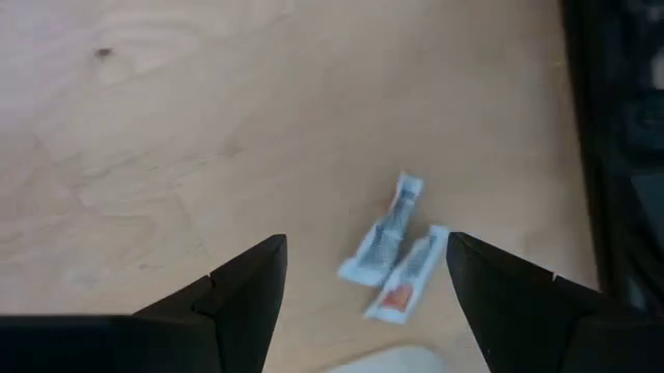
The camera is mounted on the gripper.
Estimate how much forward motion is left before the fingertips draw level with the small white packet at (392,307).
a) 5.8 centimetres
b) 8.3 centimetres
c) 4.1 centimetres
a) 5.8 centimetres
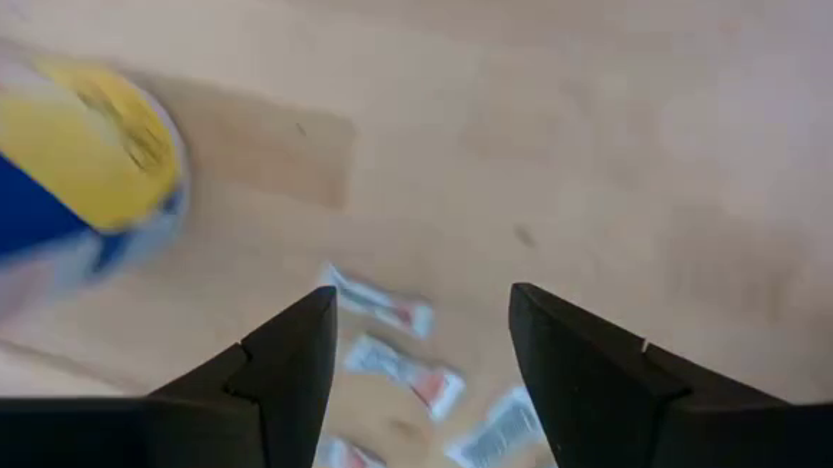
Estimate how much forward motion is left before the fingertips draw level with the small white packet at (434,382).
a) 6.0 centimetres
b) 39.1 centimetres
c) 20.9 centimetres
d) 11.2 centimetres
d) 11.2 centimetres
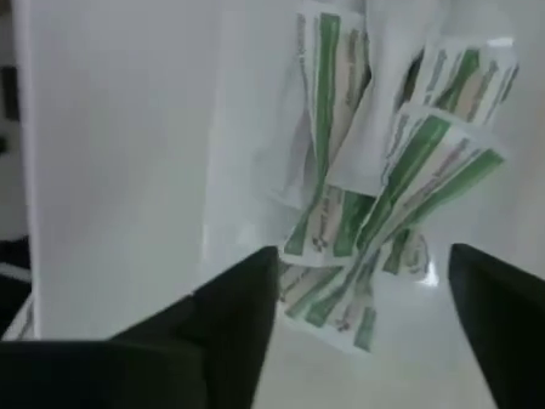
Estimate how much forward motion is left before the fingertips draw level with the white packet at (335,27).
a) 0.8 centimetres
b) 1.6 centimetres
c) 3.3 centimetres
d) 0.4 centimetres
c) 3.3 centimetres
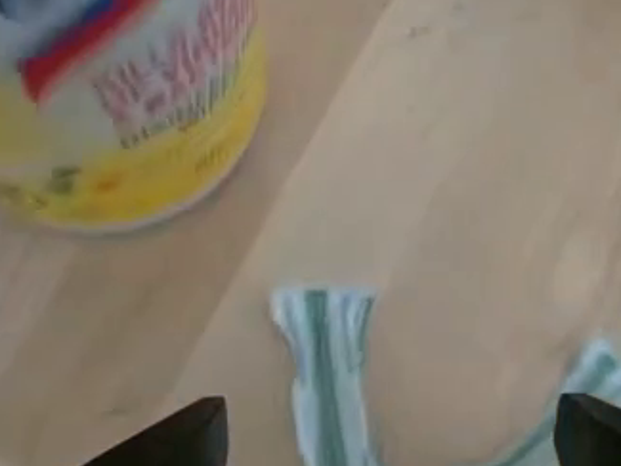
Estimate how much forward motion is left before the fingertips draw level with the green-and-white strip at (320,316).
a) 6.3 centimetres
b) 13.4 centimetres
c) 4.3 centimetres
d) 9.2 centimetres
d) 9.2 centimetres
